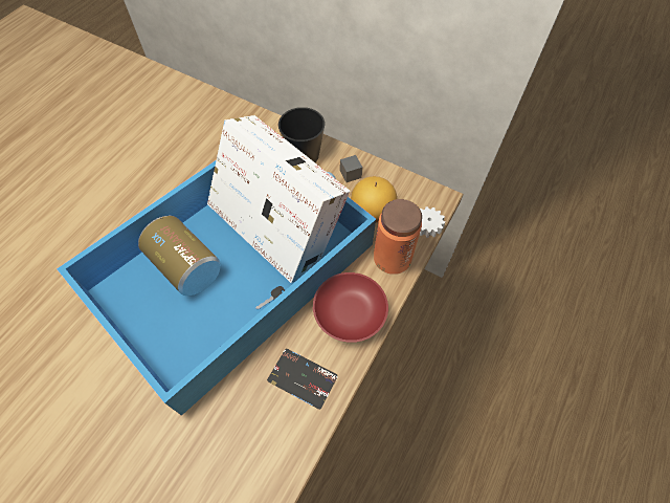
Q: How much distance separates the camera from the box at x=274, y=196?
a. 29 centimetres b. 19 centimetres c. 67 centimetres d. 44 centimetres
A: c
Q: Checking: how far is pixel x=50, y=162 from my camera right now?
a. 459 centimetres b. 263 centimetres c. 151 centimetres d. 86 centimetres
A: d
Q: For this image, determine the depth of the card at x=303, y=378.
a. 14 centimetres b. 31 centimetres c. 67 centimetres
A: c
